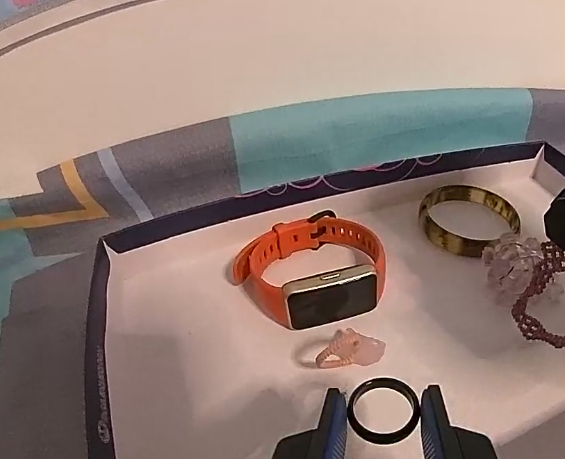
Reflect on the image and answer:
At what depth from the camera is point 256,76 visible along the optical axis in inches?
11.26

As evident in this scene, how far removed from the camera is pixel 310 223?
0.224 m

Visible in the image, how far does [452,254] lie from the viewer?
21.8cm

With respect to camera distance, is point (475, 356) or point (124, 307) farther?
point (124, 307)

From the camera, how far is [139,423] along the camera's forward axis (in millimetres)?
161

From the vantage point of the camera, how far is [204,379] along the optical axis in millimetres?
175

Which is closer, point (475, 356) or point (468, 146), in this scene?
point (475, 356)

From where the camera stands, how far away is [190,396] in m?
0.169

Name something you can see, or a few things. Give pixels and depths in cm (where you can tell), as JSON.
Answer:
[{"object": "small black ring", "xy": [383, 415]}, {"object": "white tray", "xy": [156, 330], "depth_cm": 20.0}, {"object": "pink ring", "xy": [343, 349]}, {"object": "mottled bangle", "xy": [470, 221]}, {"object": "orange smartwatch", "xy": [312, 278]}]

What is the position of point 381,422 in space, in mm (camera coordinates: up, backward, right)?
(-59, -119, 29)

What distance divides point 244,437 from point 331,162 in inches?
8.19

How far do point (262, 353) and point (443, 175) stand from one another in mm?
160

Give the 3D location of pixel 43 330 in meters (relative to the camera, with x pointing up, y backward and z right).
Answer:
(-0.049, -0.209, -0.137)

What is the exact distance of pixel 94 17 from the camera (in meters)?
0.235

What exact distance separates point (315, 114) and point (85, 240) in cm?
18.8

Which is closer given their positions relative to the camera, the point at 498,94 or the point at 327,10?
the point at 327,10

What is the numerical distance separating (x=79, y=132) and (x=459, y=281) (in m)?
0.264

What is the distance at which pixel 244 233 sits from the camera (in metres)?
0.238
